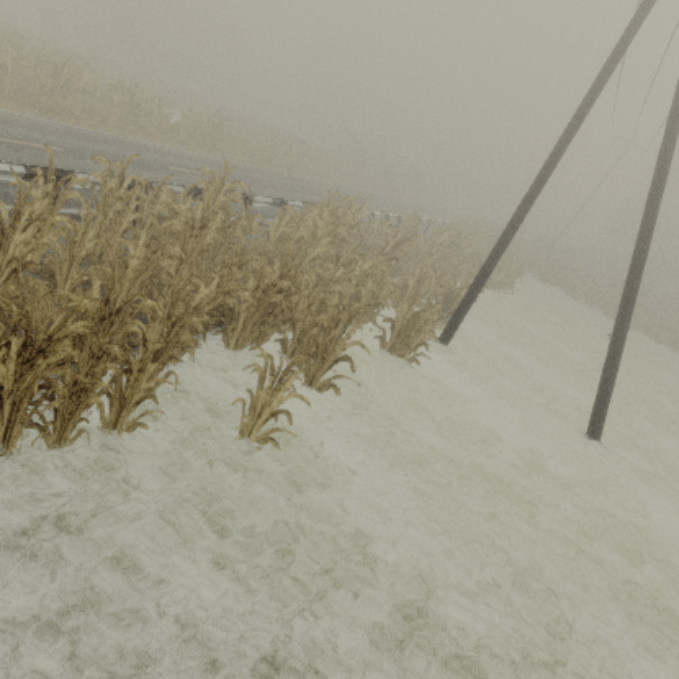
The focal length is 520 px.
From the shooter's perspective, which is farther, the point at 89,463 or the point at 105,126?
the point at 105,126

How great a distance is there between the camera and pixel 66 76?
17.5 meters

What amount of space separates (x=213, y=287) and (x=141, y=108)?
19.9 metres

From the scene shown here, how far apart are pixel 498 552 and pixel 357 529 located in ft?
7.21

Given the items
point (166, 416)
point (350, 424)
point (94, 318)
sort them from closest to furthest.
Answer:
point (94, 318) < point (166, 416) < point (350, 424)

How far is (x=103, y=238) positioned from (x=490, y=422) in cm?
836

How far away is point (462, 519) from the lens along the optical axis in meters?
7.72

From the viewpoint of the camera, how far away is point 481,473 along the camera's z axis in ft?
30.2

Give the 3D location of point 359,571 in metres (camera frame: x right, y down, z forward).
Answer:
(0.17, 2.46, 5.88)

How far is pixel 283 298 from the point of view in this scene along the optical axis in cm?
820

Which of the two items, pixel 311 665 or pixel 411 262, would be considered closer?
pixel 311 665

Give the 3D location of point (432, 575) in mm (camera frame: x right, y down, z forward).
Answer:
(1025, 2683, 6423)

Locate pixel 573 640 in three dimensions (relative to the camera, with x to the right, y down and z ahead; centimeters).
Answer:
(263, 342, 665)

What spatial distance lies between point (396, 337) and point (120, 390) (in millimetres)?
6944

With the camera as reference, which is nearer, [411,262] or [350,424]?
[350,424]

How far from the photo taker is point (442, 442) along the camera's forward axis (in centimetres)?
955

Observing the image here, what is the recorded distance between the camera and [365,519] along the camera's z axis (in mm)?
6690

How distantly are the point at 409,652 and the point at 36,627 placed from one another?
11.0ft

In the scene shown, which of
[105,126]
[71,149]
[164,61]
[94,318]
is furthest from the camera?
[164,61]

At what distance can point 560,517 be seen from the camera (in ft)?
30.0
